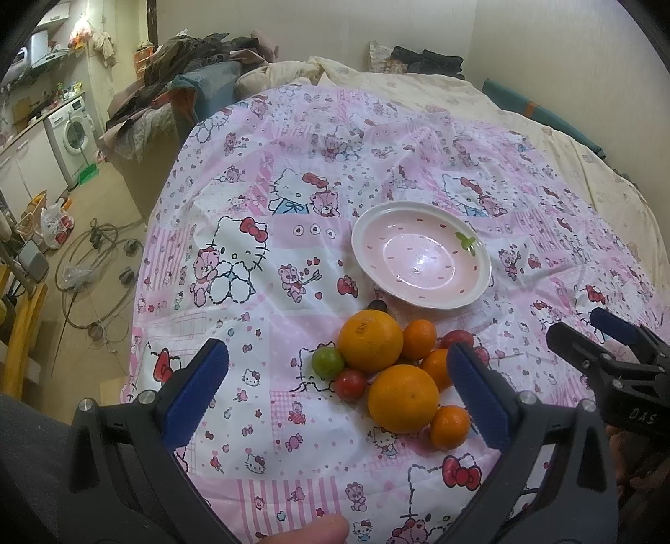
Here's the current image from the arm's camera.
[request] Which is farther from the spot the photo was taken from, the cloth located at [293, 188] or the empty pink strawberry-pattern plate located at [421, 262]? Tell me briefly.
[reply] Probably the cloth.
[request] Length of the straight line joining point [384, 232] and the empty pink strawberry-pattern plate located at [421, 262], in inches? Round it. Answer in a sentence.
[reply] They're about 3 in apart.
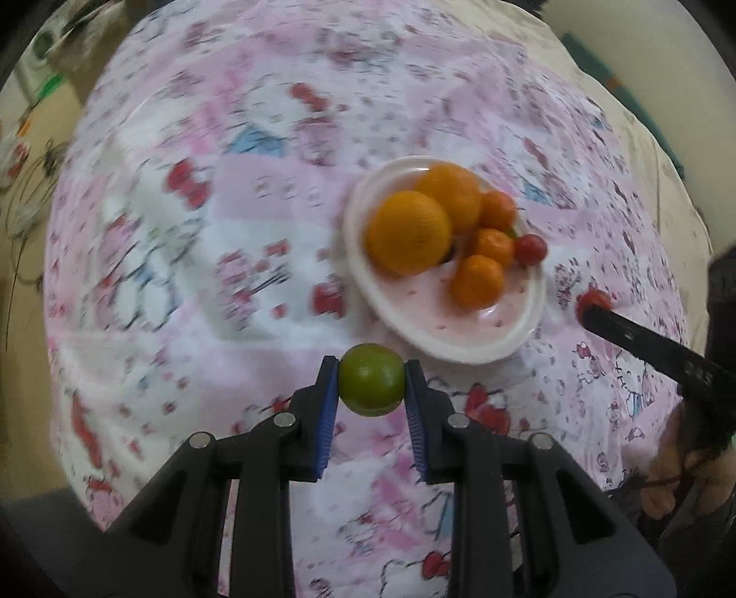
[request] Which is farther from the spot the photo was taken from, the plate located at [464, 342] or the tablecloth located at [192, 257]? Tell me briefly.
[reply] Probably the plate.
[request] Length of the straight line joining the piled oranges located at [408, 232] and the tablecloth located at [192, 257], in inches? Round it. Answer in a sentence.
[reply] They're about 6 in apart.
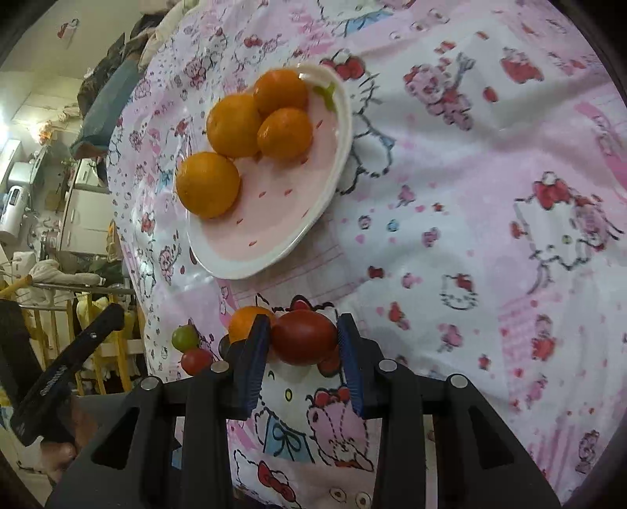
[request] Which is farther from the spot the photo was taken from, point [283, 232] or point [374, 334]? Tell me briefly.
[reply] Probably point [283, 232].
[request] Length of the straight line joining point [490, 188] and the red tomato located at [305, 337], in inches? Round it. Answer in a sentence.
[reply] They're about 5 in apart.
